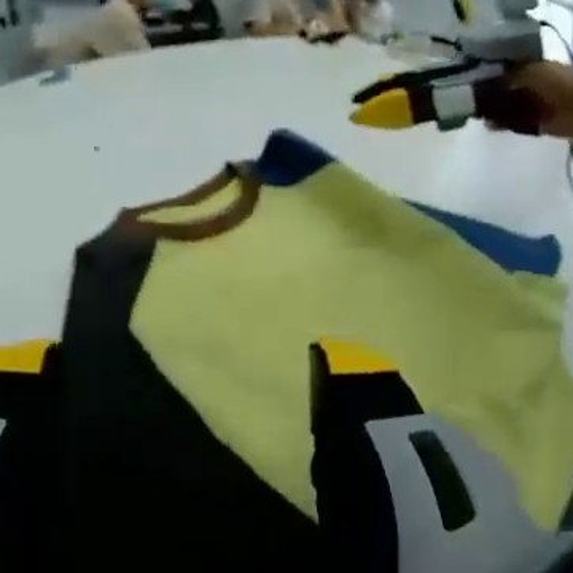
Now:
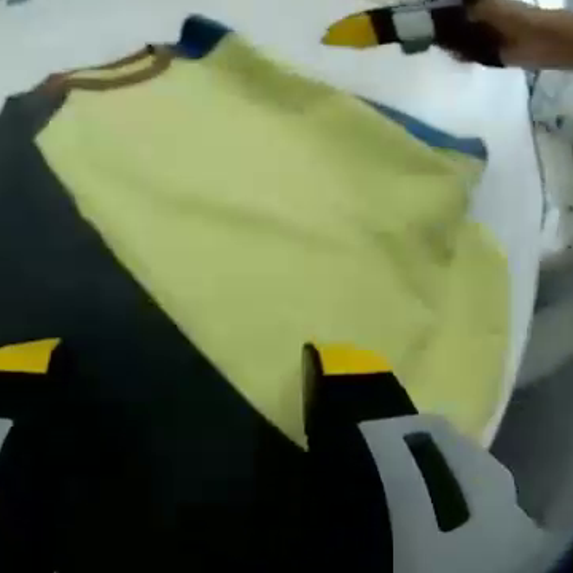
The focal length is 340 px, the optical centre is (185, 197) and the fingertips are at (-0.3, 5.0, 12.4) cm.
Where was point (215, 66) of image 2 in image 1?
[309, 197]
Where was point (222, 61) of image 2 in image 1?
[314, 191]
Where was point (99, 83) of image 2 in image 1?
[189, 231]
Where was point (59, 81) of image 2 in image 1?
[136, 222]
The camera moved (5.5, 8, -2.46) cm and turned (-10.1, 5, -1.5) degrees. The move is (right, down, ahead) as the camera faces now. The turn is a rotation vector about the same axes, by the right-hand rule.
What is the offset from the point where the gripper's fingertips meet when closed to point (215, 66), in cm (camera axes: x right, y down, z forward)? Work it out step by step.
In image 1: (309, 197)
Lens distortion: too large to triangulate
Depth by eye ~ 31.5 cm
Right of the camera ~ 3.0 cm
Down from the camera ~ -12.8 cm
Offset = (right, down, depth) - fingertips = (3.0, -12.8, 31.5) - (-0.3, 5.0, 12.4) = (3.3, -17.8, 19.1) cm
Is that point where the fingertips would close? no
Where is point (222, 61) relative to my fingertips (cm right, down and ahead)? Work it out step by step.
In image 1: (314, 191)
Lens distortion: too large to triangulate
Depth by eye ~ 30.7 cm
Right of the camera ~ 3.6 cm
Down from the camera ~ -13.0 cm
Offset = (right, down, depth) - fingertips = (3.6, -13.0, 30.7) - (-0.3, 5.0, 12.4) = (3.9, -18.0, 18.3) cm
Is that point where the fingertips would close? no
